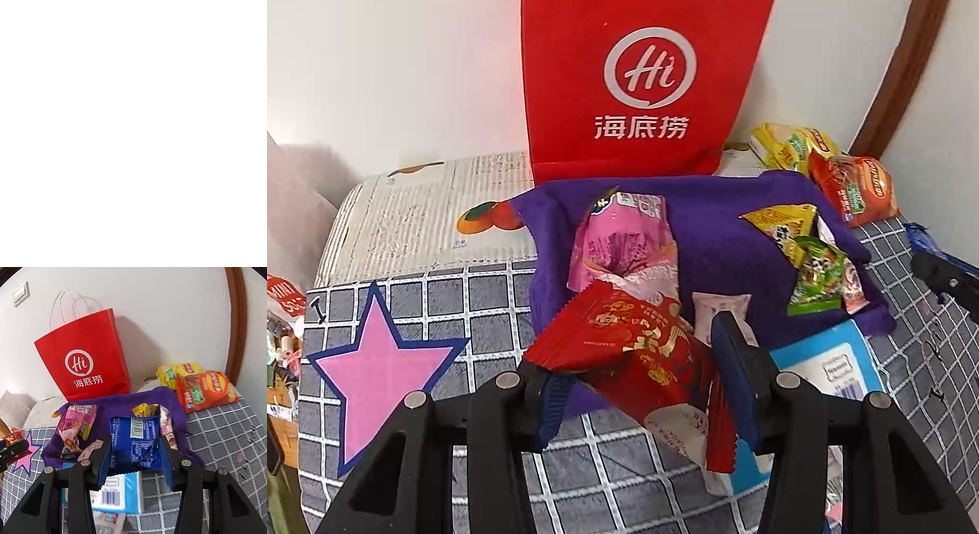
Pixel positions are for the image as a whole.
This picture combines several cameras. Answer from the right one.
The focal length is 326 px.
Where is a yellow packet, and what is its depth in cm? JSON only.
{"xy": [782, 223], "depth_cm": 32.7}
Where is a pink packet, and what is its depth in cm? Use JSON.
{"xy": [626, 250], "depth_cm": 25.7}
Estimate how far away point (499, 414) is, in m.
0.061
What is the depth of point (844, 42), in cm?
41.5
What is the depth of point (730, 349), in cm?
9.3
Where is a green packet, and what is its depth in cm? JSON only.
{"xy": [816, 281], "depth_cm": 27.9}
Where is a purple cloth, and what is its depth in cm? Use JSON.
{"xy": [721, 233], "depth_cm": 35.0}
